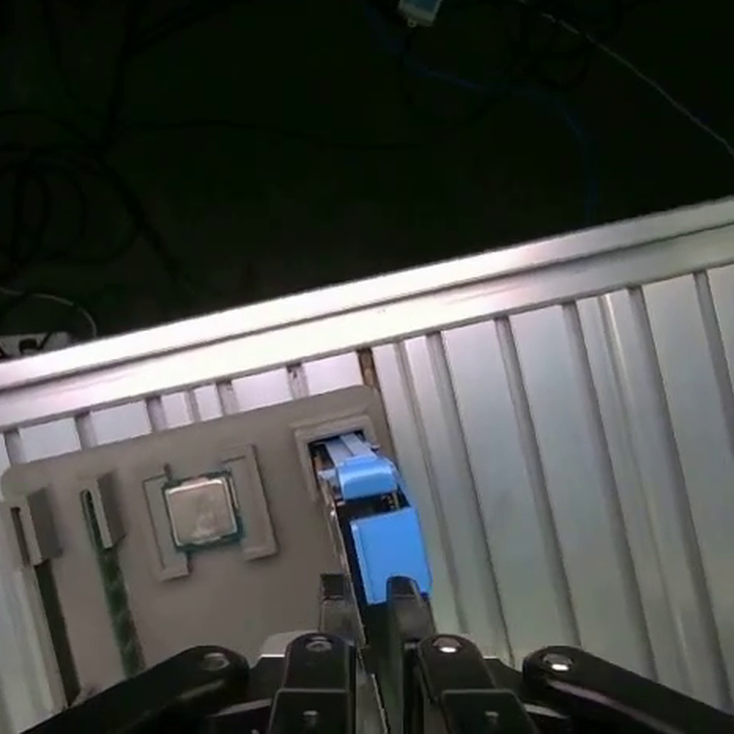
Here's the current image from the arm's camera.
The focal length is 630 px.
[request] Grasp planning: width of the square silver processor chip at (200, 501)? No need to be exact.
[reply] It's about 3cm across.
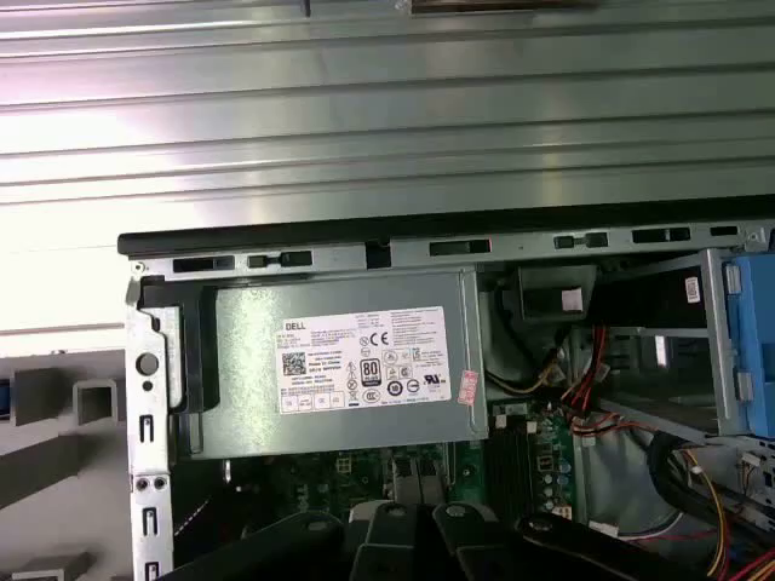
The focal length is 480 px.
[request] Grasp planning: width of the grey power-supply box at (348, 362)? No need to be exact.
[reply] It's about 8cm across.
